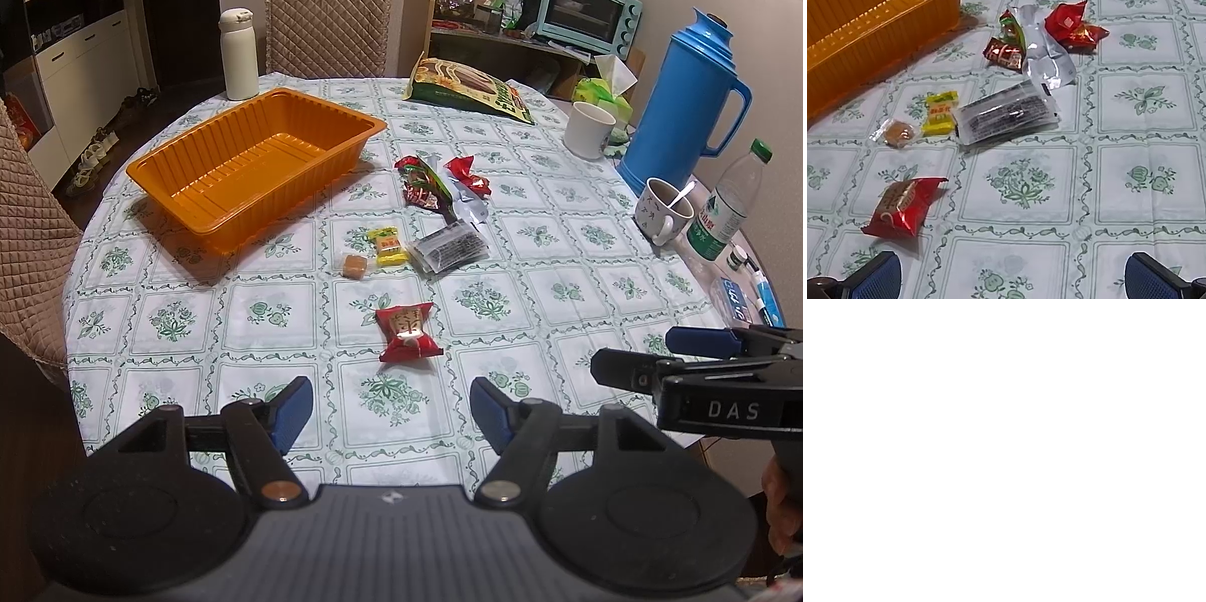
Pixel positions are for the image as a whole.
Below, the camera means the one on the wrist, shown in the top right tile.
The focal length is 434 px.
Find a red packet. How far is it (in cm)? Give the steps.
Position in the image: (902, 207)
Edges: (883, 194), (926, 217)
Size in the image = sqrt((926 - 883)^2 + (217 - 194)^2) = 49 px
True size: about 3.6 cm
Distance from the camera = focal length * true size / size in the image = 434 * 3.6 / 49 = 31.9 cm
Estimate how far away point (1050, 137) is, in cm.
36.0
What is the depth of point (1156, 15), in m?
0.444
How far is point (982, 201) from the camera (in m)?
0.330
